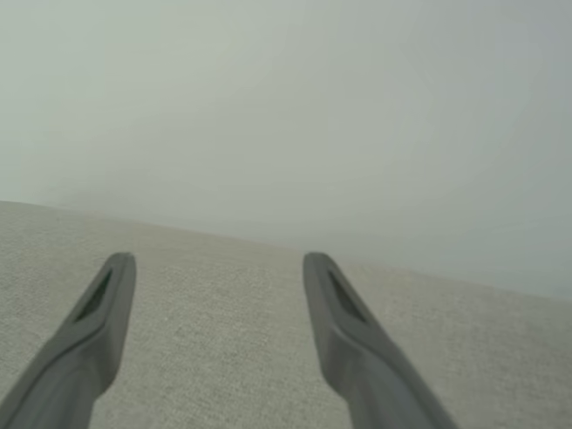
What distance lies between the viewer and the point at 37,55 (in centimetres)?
63.2

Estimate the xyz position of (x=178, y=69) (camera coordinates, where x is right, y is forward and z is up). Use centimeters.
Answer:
(-14.2, 55.8, 19.2)

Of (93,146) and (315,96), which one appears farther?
(93,146)

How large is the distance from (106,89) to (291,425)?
57.0cm

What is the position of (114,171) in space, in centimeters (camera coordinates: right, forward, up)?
(-27.7, 66.1, 7.2)

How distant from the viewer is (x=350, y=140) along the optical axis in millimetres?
518

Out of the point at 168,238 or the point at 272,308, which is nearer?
the point at 272,308

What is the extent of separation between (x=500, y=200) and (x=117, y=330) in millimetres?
484

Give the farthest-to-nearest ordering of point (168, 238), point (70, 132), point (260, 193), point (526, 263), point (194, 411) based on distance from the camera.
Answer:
point (70, 132), point (260, 193), point (526, 263), point (168, 238), point (194, 411)

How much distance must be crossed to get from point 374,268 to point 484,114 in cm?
21.7

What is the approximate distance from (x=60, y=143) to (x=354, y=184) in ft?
1.621

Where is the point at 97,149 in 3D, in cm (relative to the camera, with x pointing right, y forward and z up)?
(-30.5, 65.9, 10.7)

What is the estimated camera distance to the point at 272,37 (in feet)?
1.657

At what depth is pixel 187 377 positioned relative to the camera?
21.8 cm

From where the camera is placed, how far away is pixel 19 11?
0.613 meters

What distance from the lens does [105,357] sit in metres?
0.075

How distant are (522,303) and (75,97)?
2.089 ft

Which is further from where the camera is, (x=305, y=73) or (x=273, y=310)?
(x=305, y=73)

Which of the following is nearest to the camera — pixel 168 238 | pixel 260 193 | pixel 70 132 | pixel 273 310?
pixel 273 310

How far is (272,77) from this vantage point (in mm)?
521

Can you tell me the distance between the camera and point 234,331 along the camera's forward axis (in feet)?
0.842

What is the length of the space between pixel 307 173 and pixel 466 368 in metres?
0.343

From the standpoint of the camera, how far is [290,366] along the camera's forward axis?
23.2cm
